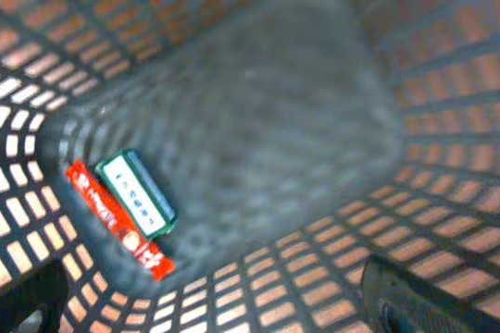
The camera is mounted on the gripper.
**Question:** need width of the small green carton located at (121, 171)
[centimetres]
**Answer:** I'd estimate 3.8 centimetres.

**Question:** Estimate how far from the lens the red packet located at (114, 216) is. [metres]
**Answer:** Around 0.323 metres.

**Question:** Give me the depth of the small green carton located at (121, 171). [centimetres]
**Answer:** Roughly 30.2 centimetres.

